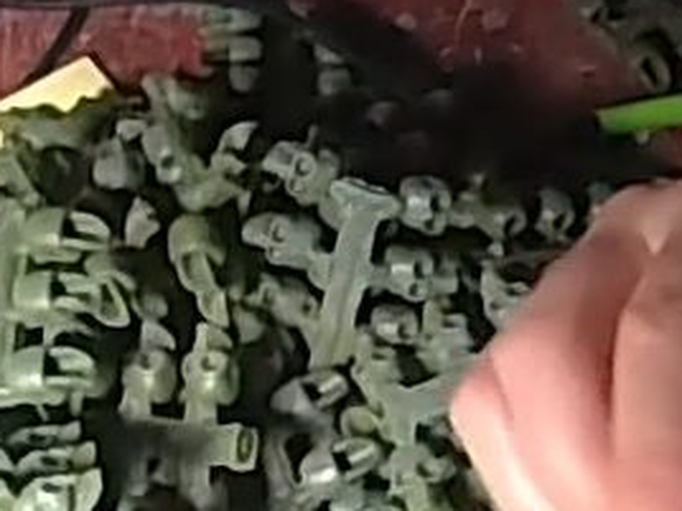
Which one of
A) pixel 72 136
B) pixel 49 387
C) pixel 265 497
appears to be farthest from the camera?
pixel 72 136

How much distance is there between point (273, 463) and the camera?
38.6 cm

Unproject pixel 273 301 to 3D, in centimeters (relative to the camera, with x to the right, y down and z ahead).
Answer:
(-1.9, 1.3, 39.3)

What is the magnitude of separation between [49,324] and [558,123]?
0.642 feet

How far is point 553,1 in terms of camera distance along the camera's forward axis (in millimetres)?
503

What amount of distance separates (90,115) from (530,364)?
0.859 ft

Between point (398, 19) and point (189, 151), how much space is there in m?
0.153

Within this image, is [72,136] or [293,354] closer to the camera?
[293,354]

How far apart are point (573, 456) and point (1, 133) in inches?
11.52

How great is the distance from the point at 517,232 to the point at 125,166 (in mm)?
112

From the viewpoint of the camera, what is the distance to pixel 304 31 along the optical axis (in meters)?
0.490

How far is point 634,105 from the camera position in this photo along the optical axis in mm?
476

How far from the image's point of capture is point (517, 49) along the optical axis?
1.649ft

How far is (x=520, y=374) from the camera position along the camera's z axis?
252mm

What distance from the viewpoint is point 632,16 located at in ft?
1.629

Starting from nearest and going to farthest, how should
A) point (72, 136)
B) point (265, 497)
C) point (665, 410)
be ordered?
1. point (665, 410)
2. point (265, 497)
3. point (72, 136)

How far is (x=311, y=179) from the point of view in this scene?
374mm

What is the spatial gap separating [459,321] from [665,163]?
0.138 meters

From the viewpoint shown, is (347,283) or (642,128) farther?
(642,128)

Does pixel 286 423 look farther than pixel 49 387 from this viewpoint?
Yes

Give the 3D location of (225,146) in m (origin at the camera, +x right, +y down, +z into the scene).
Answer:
(-0.032, -0.030, 0.393)

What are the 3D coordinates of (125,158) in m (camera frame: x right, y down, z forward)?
(-0.060, -0.027, 0.397)

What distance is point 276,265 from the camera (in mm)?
392
